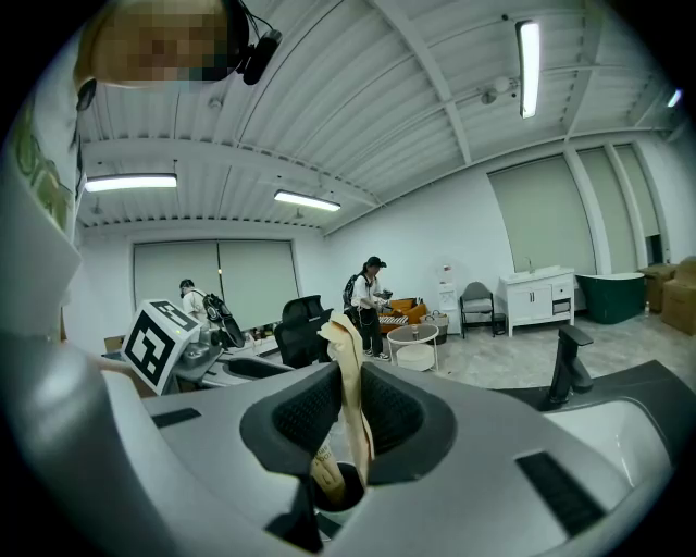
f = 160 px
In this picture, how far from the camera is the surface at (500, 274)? Looks like 223.0 centimetres.
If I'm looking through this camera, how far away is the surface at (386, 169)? The surface at (386, 169) sits about 257.2 centimetres away.
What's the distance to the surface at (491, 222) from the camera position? It's about 224.7 centimetres away.
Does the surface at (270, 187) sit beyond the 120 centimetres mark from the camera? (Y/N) Y.
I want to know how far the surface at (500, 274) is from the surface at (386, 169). Estimated: 269.8 centimetres.
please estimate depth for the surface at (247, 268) Roughly 347.1 centimetres from the viewpoint.
